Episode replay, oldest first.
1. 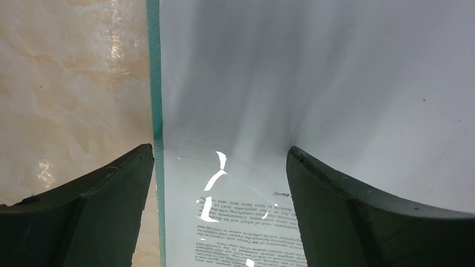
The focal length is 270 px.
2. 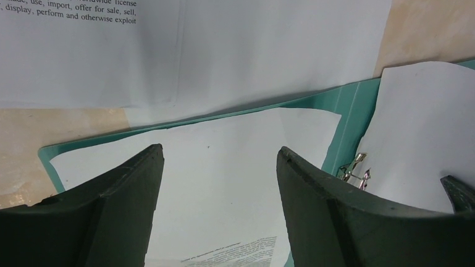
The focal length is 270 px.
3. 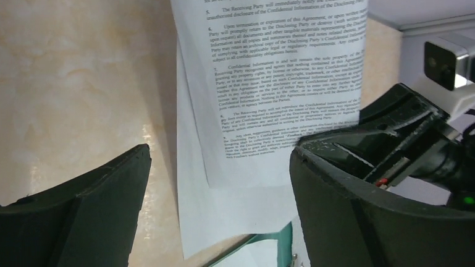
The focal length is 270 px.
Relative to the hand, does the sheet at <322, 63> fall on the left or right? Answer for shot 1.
right
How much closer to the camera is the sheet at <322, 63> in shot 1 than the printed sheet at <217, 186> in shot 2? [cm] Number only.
12
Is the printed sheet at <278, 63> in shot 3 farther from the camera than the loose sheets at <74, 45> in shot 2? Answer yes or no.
Yes.
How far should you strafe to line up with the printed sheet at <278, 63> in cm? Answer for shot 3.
5 right
